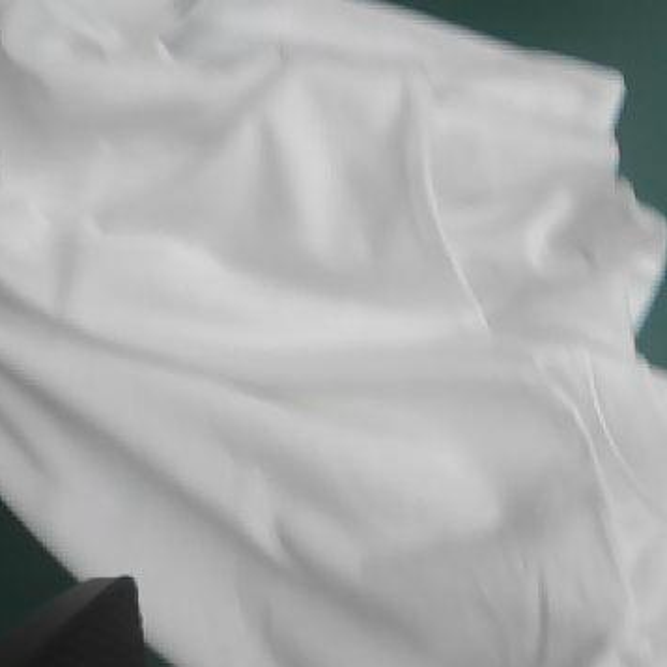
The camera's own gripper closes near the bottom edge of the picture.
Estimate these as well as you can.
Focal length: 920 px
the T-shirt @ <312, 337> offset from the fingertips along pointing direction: 19.6 centimetres
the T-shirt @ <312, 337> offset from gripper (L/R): 4.5 centimetres left
